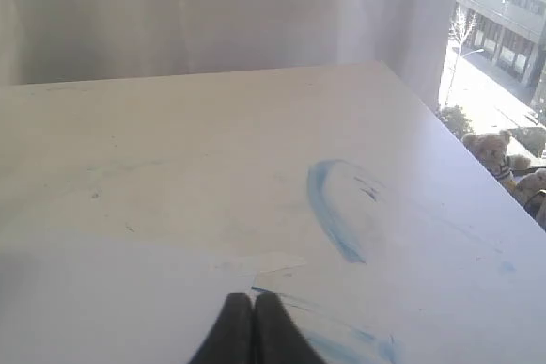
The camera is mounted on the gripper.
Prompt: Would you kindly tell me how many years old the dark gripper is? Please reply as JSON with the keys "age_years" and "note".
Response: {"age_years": null, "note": "The gripper's age can't be told from the photo."}

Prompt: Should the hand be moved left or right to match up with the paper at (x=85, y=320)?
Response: To reach the paper at (x=85, y=320), the hand has to go left.

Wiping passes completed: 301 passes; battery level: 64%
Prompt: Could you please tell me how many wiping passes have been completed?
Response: 301 wiping passes have been completed.

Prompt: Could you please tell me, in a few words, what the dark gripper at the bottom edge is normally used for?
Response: Grasping and holding objects

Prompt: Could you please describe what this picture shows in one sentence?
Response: A pale tabletop with blue smears on it is seen from above a dark gripper, with teddy bears at the right side and a bright outdoor view at the upper right.

